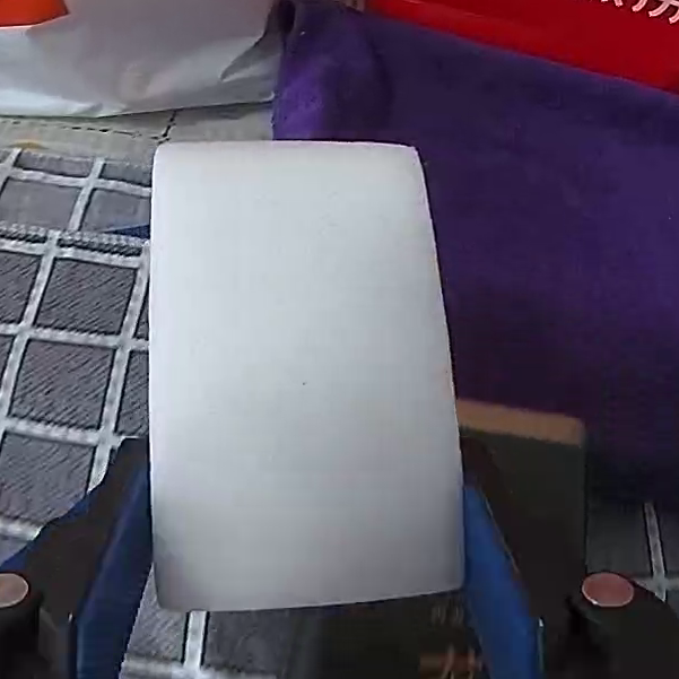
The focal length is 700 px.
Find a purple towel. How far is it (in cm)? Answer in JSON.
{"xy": [672, 273], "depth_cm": 30.2}
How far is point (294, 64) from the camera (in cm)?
30.9
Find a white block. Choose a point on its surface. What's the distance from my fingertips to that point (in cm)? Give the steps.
Where the fingertips would meet: at (299, 462), depth: about 13.1 cm
White block: at (302, 395), depth: about 10.6 cm
Forward = object depth - fingertip depth = 10.6 - 13.1 = -2.5 cm
Right of the fingertips: about 0.0 cm
Down from the fingertips: about -1.7 cm
Distance = sqrt(forward^2 + right^2 + down^2) = sqrt((-2.5)^2 + 0.0^2 + (-1.7)^2) = 3.0 cm
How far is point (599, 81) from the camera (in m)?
0.33
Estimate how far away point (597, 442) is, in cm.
21.7
